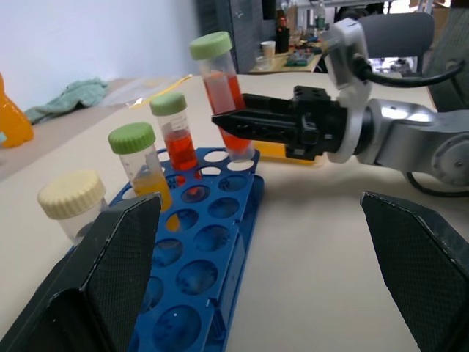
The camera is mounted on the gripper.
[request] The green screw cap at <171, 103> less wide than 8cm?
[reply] yes
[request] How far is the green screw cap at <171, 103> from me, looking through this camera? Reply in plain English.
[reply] 27.2cm or so.
